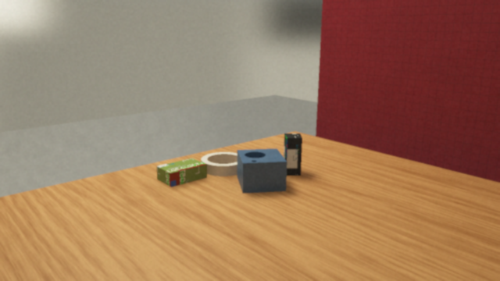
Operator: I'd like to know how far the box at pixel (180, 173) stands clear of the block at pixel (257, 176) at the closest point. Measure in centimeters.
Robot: 6 centimetres
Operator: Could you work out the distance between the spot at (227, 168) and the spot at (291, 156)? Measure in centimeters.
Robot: 14 centimetres
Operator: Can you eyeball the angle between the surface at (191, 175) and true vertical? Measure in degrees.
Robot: 0 degrees
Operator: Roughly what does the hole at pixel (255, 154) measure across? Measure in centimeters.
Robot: 4 centimetres
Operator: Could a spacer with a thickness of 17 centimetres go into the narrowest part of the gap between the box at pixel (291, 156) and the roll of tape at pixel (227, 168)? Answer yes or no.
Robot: no
